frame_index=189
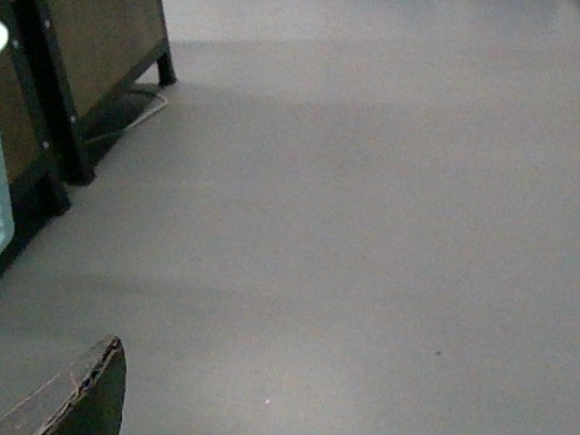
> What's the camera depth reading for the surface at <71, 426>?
3.1 inches
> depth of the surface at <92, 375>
3.4 inches
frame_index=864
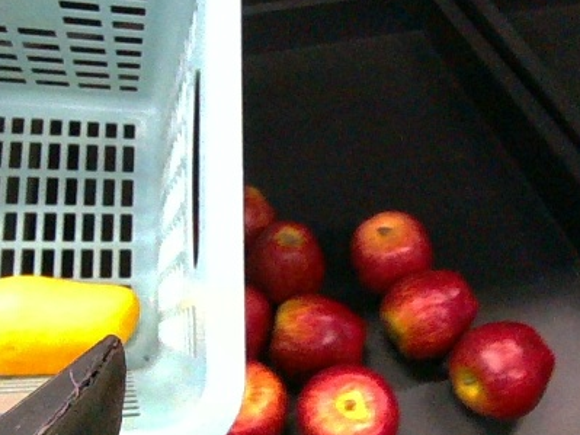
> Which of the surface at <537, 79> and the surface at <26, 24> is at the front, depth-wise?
The surface at <26, 24>
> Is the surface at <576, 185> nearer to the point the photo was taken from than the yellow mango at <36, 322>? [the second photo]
No
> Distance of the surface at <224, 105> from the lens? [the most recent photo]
10.0 inches
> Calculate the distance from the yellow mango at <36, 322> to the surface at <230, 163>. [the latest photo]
7.3 inches
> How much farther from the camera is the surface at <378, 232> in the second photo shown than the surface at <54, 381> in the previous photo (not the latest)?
17.8 inches
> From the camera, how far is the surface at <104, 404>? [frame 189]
3.5 inches
